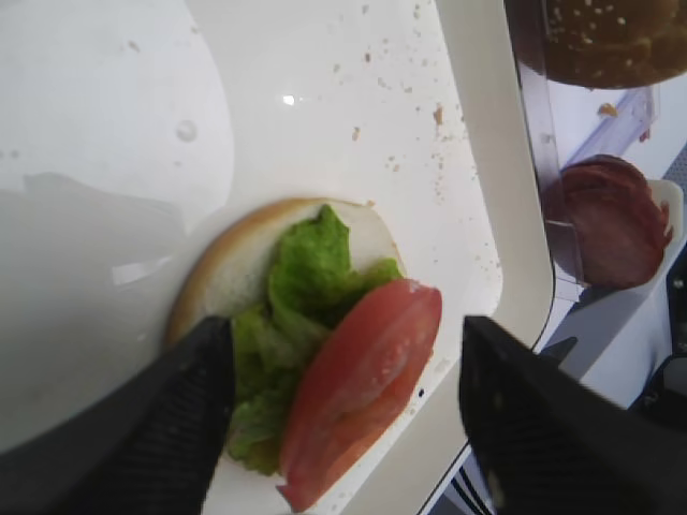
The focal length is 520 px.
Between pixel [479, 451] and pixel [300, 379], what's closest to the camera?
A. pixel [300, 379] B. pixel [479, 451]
B.

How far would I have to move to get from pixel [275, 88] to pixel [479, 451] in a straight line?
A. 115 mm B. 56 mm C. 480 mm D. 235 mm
A.

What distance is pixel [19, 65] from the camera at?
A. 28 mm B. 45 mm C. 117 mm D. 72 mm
C.

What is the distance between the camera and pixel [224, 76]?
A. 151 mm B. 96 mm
A.

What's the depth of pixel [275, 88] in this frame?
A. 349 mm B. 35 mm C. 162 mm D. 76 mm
C.

